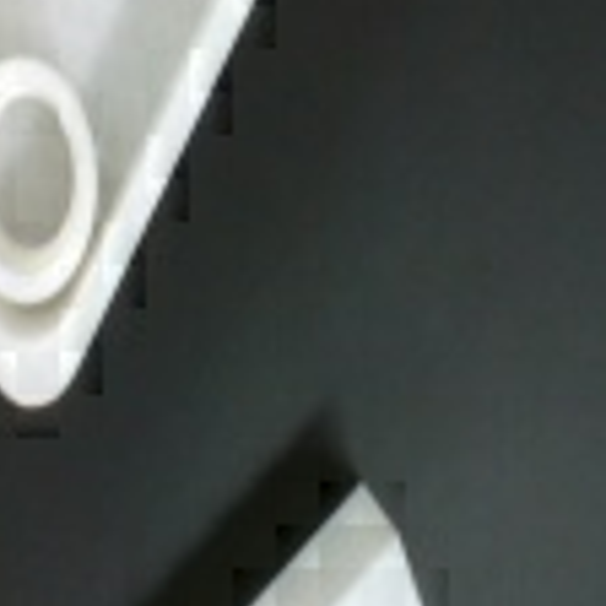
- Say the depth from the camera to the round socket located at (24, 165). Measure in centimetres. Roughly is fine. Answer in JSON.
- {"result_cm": 22}
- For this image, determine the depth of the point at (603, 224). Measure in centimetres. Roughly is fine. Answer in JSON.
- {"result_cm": 27}
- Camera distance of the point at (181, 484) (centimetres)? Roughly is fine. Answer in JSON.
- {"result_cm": 24}
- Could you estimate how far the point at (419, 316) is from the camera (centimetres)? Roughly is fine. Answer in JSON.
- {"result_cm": 26}
